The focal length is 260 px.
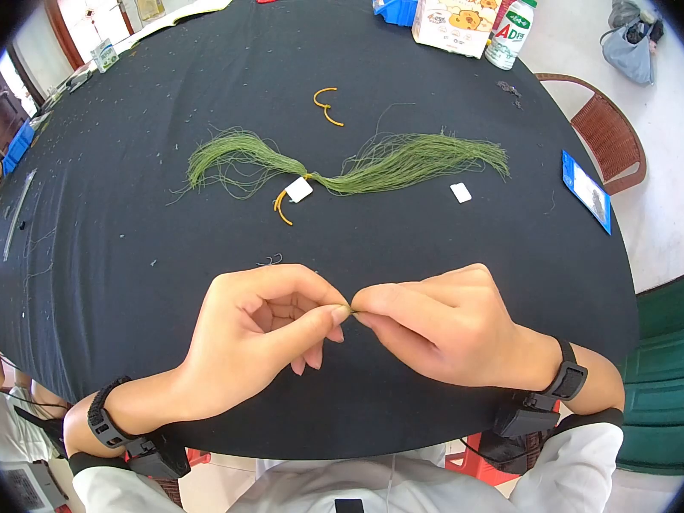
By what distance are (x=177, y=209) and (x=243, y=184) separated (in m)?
0.073

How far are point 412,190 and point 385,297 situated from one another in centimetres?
15.1

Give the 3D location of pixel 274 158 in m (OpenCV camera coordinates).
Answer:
(-0.066, -0.096, 0.238)

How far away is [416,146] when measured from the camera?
0.850 ft

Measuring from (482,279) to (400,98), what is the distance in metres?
0.274

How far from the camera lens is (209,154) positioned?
0.240m

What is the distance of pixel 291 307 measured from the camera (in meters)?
0.156

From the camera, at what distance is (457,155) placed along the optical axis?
26.1cm

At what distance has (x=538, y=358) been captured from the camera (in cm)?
13.8

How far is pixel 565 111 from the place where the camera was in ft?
2.212

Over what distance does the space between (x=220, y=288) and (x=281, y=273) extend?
0.033 metres

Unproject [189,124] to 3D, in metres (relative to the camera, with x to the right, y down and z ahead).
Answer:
(-0.191, -0.166, 0.258)

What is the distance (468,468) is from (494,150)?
66.4 cm

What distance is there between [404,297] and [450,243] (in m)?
0.131

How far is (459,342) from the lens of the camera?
0.350 ft

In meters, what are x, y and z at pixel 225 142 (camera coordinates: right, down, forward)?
(-0.126, -0.125, 0.247)

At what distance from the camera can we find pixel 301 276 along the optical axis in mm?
138

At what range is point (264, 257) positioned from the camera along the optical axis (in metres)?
0.211
